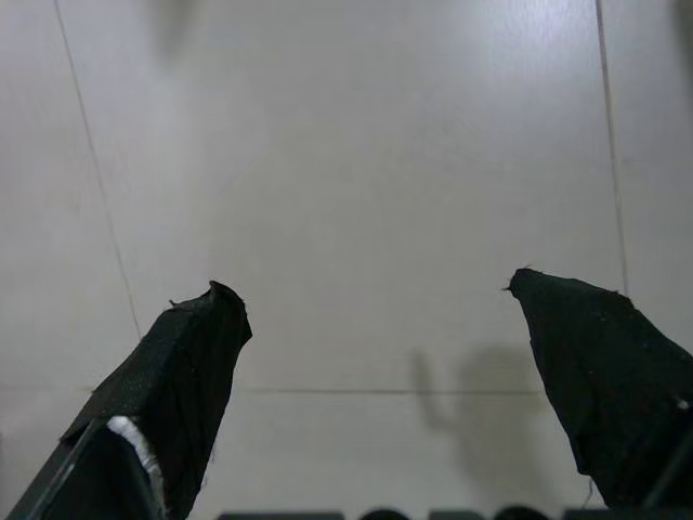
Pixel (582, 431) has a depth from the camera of 7.8 centimetres.
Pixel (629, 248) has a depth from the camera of 37.1 centimetres.
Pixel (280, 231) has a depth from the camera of 47.4 centimetres.
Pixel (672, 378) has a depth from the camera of 6.2 centimetres.
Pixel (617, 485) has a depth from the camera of 6.9 centimetres.
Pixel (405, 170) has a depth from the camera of 42.0 centimetres.
